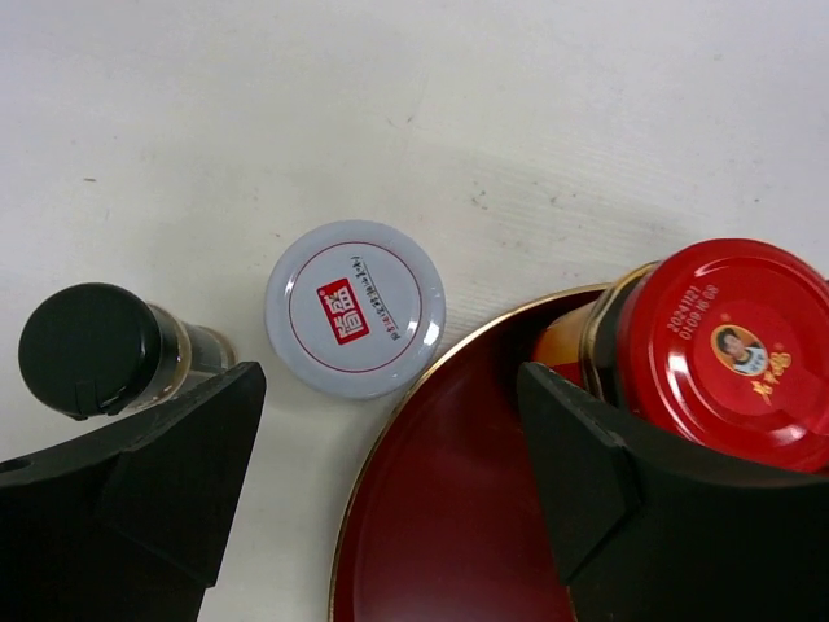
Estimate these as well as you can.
Question: Horizontal alignment with the small black-capped bottle requires moving which way, left or right?
Answer: Left.

Question: What's the lateral misalignment of the red-capped jar relative to the jaws, in centimetres?
Answer: 8.3 cm right.

Question: Give me the depth of the red-capped jar. Give it in centimetres.
Answer: 13.0 cm.

Question: How far in front of the tool tip does the small black-capped bottle sit along the gripper's axis, ignoring sideways offset, in centimetres?
Answer: 0.6 cm.

